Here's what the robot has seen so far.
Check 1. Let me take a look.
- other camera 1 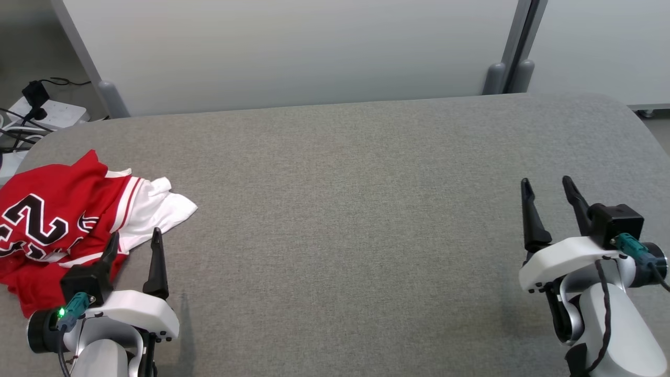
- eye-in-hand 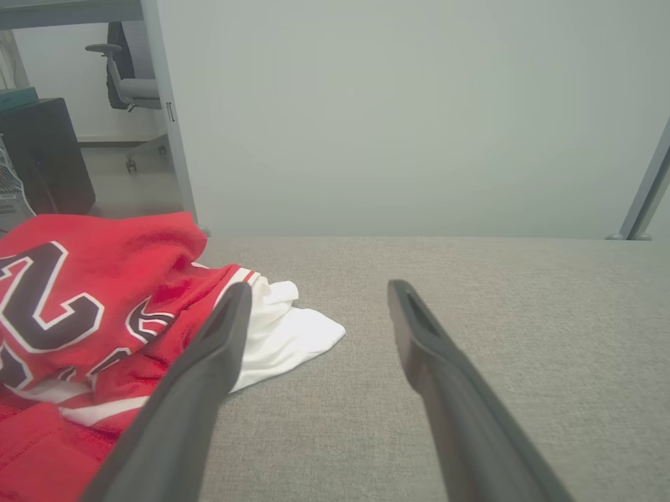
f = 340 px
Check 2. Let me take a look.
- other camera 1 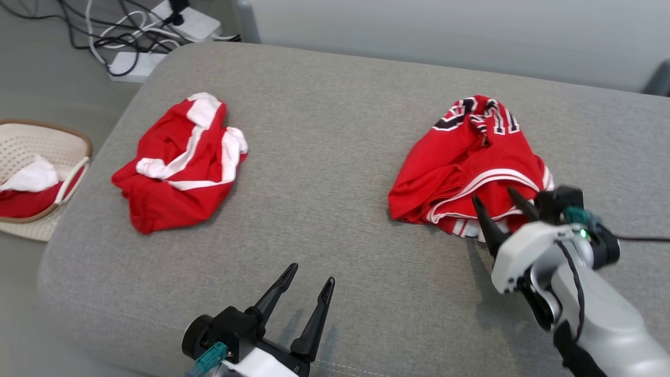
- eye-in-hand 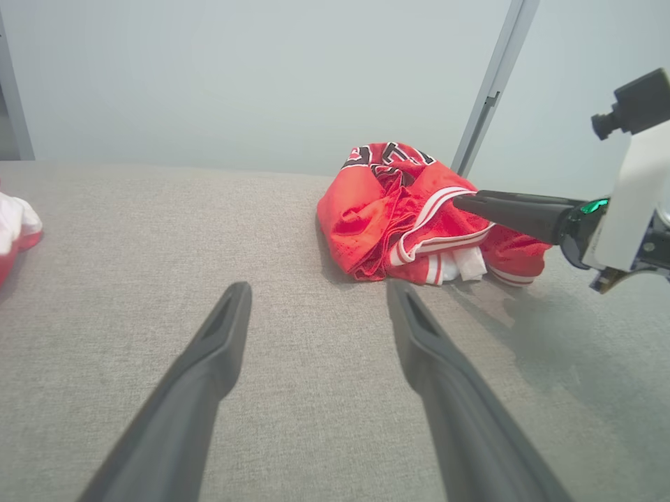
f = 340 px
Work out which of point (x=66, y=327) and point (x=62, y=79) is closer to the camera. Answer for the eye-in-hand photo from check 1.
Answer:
point (x=66, y=327)
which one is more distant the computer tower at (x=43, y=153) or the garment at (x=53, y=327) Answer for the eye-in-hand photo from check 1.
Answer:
computer tower
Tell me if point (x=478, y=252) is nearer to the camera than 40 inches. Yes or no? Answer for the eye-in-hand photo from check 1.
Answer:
Yes.
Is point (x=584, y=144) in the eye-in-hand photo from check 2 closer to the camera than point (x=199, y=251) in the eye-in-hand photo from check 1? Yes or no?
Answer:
No.
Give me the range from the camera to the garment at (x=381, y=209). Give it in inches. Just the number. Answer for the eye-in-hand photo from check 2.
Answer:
11.8
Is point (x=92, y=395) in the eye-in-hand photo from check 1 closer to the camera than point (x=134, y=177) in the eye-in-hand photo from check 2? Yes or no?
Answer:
Yes.
